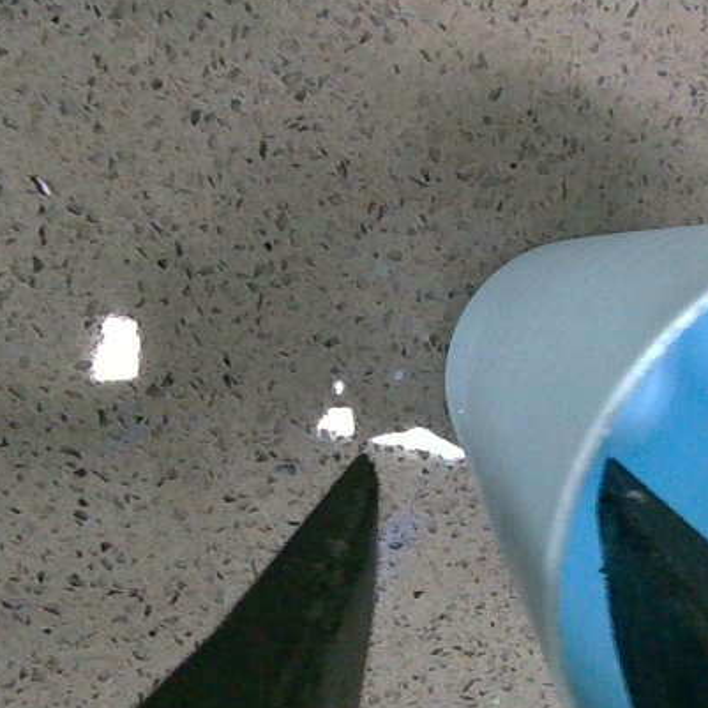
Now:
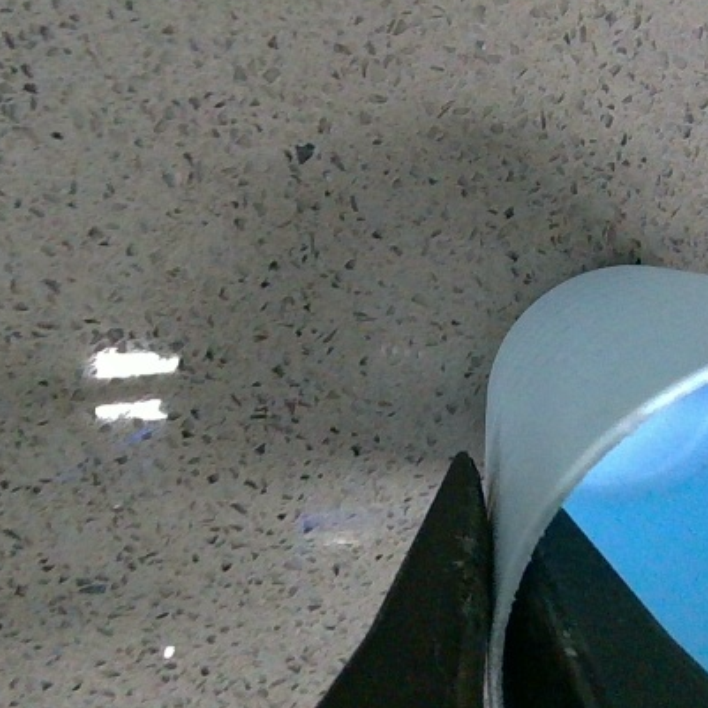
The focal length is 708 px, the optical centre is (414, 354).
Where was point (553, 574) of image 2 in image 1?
on the gripper
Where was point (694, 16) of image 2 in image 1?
out of view
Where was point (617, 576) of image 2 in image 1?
on the gripper
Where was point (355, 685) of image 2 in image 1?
on the gripper
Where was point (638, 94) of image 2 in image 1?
out of view
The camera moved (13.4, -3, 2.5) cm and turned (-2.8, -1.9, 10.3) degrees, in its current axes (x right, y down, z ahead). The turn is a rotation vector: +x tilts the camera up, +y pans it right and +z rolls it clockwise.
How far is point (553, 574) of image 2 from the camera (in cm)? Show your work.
Same point in image 1: it moves with the camera, so can't triangulate
Depth ≈ 7.3 cm
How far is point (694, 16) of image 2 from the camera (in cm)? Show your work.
Same point in image 1: out of view, so can't triangulate
Depth ≈ 15.4 cm
